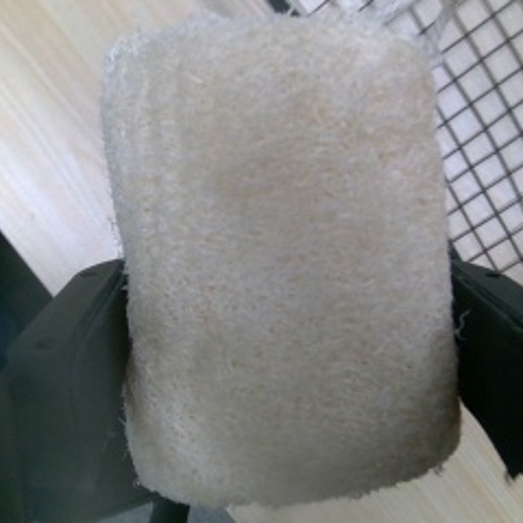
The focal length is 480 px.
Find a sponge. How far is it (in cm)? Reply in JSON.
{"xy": [282, 251], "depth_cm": 7.2}
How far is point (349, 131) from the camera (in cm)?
6.9
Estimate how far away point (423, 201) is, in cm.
7.5
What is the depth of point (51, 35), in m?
0.254
